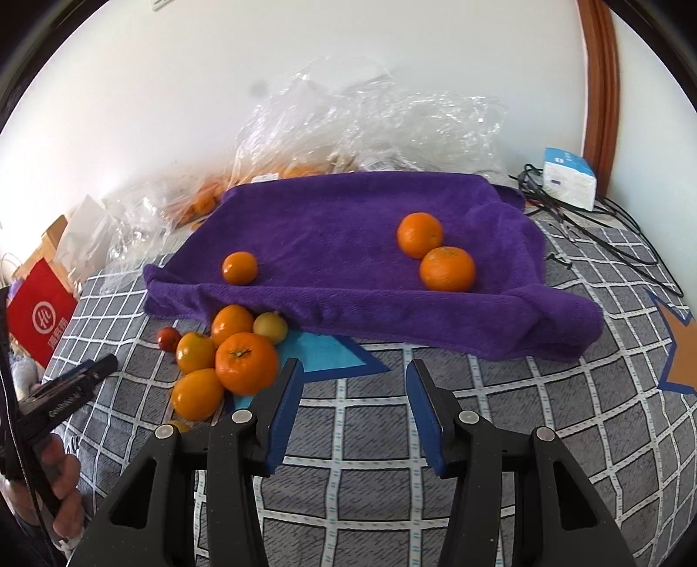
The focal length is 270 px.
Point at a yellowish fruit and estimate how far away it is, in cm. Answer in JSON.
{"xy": [270, 327], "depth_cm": 17.8}
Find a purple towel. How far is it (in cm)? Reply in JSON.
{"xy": [349, 227], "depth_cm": 28.0}
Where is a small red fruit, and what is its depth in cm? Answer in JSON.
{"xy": [169, 338], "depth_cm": 18.7}
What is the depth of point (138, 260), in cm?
30.2
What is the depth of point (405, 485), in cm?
11.2
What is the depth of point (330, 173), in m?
0.350
